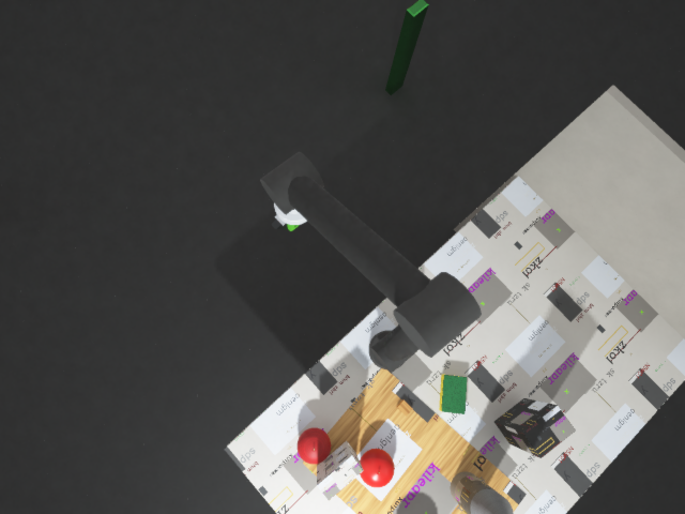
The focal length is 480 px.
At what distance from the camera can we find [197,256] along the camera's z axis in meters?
1.816

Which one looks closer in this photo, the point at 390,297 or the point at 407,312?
the point at 407,312

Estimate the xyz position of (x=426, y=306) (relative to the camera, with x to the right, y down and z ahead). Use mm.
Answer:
(99, 59, 560)

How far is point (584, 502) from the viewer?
171.6cm

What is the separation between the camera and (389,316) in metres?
1.210

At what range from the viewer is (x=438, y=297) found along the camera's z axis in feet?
1.849

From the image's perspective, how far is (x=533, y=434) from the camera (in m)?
1.010

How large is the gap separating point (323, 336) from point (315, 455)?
0.731m

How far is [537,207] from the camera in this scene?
1.291 meters

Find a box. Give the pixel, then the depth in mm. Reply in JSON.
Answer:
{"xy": [534, 426], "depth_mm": 1014}

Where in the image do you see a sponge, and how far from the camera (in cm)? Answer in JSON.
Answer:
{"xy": [453, 394], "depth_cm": 115.2}

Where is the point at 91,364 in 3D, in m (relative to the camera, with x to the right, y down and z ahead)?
(-0.913, 0.392, 1.715)

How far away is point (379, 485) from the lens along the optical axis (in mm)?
1067

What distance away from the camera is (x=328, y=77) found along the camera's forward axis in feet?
6.553

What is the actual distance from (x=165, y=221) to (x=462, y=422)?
51.44 inches

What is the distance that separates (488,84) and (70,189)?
1760 millimetres

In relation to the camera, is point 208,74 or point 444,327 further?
point 208,74

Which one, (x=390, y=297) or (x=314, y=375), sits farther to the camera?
(x=314, y=375)

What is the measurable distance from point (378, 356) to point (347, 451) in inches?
8.48
